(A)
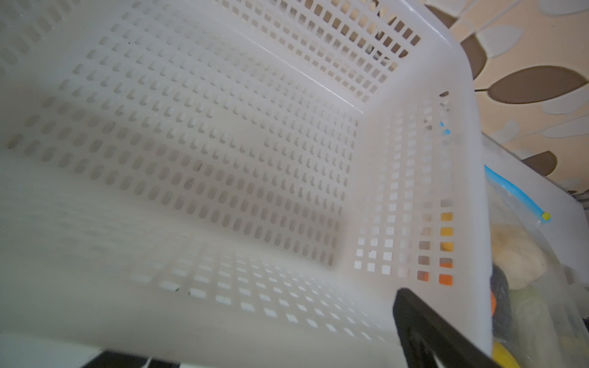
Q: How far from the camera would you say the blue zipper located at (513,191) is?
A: 31.7 centimetres, roughly.
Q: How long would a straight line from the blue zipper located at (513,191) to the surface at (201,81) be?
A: About 45.7 centimetres apart.
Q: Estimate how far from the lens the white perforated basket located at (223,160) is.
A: Somewhere near 18.3 centimetres.
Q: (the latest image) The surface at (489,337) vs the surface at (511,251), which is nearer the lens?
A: It looks like the surface at (489,337) is nearer.
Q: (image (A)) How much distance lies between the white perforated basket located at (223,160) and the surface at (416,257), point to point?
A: approx 17.5 centimetres
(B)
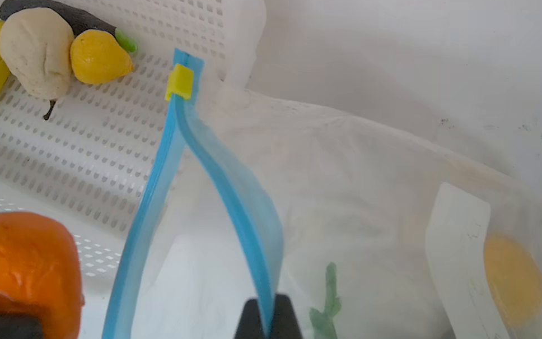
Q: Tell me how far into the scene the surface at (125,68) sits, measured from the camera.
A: Close to 38.5 centimetres.
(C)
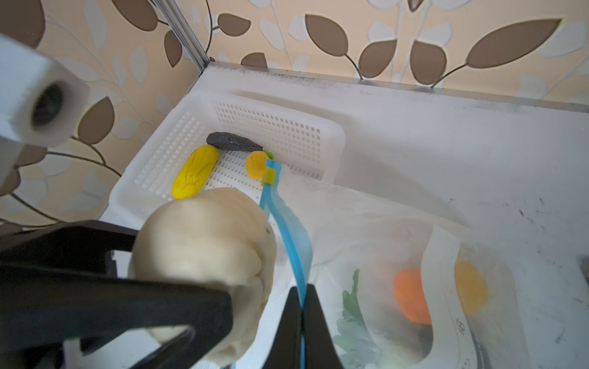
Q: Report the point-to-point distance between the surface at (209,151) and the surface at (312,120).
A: 24.5 centimetres
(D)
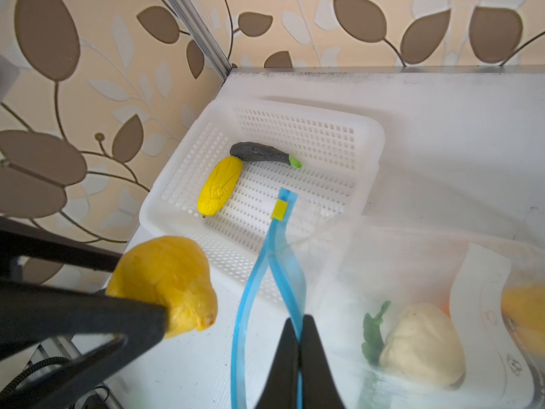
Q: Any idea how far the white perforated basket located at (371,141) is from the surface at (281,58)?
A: Somewhere around 42.7 centimetres.
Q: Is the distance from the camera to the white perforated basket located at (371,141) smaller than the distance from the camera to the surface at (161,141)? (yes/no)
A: yes
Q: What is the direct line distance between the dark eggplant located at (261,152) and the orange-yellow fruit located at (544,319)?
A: That's roughly 43.6 centimetres.
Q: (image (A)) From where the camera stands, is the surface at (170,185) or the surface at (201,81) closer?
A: The surface at (170,185) is closest.
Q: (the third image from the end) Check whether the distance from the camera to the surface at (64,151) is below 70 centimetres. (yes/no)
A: yes
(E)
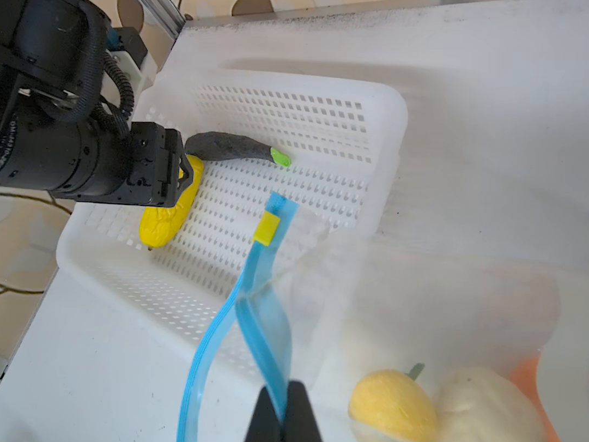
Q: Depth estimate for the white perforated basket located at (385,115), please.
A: Somewhere near 31.7 centimetres.
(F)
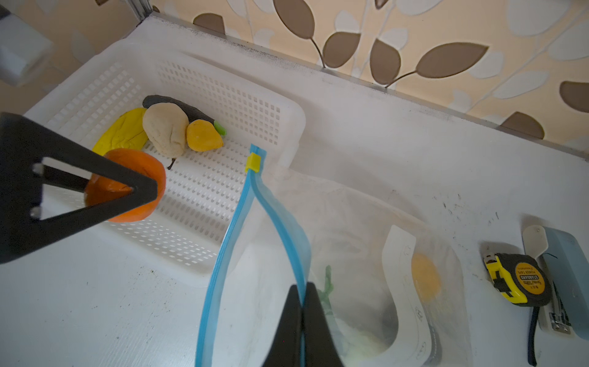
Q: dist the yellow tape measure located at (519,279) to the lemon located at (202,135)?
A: approx 53.7 centimetres
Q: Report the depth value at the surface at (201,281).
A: The depth is 21.7 centimetres.
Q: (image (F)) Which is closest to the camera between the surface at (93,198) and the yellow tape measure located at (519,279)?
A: The surface at (93,198).
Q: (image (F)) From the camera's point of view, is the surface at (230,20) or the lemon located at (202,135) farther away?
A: The surface at (230,20).
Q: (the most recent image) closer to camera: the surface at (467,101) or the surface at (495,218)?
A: The surface at (495,218).
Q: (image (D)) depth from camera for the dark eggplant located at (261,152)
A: The depth is 45.9 centimetres.
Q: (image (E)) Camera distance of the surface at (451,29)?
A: About 43.6 centimetres from the camera.
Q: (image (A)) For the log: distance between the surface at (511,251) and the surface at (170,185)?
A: About 36.6 centimetres, straight-line.
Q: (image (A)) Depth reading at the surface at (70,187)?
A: Its depth is about 13.8 centimetres.
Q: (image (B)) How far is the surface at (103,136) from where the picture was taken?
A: I'd say 38.7 centimetres.
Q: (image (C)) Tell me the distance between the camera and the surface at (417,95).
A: Close to 45.3 centimetres.
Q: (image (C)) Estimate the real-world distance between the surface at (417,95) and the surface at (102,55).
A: Straight line: 71.1 centimetres.
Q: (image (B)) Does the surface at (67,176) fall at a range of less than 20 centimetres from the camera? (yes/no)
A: no
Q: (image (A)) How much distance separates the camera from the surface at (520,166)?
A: About 42.5 centimetres from the camera.
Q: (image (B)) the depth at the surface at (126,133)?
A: 38.7 centimetres, roughly.
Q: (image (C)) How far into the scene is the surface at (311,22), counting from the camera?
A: Its depth is about 45.7 centimetres.
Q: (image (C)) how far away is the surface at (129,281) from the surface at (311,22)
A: ~53.3 centimetres
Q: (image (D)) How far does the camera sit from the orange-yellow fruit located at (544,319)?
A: About 19.3 centimetres.
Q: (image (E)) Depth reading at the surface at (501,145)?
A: Roughly 36.7 centimetres from the viewpoint.
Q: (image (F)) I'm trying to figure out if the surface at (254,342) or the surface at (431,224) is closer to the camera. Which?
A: Going with the surface at (254,342).
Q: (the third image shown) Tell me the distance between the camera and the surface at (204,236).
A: I'd estimate 8.4 centimetres.
